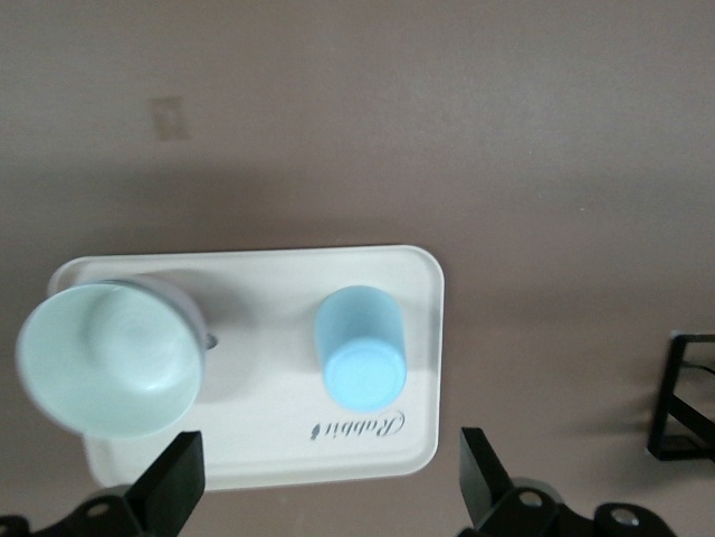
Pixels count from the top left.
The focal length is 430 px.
- real distance the spot at (269, 113) to the spot at (111, 173): 12.6 centimetres
- the spot at (612, 135) depth from viewpoint: 34.1 centimetres
- true distance the spot at (512, 95) to the spot at (612, 135): 9.1 centimetres
